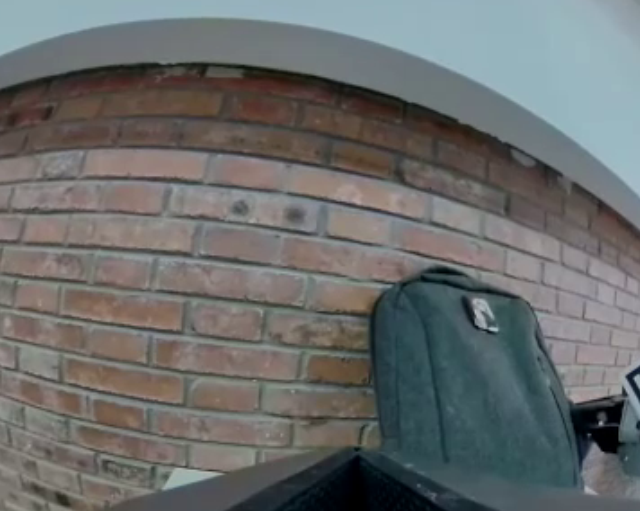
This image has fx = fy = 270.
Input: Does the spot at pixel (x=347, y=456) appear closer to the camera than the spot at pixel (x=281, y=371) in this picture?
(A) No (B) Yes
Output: B
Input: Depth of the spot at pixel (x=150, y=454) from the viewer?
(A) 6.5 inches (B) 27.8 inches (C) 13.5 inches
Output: C
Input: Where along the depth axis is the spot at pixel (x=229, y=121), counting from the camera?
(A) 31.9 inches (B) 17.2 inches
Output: B
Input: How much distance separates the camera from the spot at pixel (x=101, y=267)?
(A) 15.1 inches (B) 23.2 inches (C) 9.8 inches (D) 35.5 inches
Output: A
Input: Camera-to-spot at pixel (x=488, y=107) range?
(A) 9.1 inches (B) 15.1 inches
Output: B
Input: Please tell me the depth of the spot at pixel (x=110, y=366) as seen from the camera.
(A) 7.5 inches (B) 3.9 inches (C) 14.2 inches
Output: C
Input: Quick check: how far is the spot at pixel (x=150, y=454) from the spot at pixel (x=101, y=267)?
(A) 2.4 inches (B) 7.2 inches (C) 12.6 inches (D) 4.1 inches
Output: C
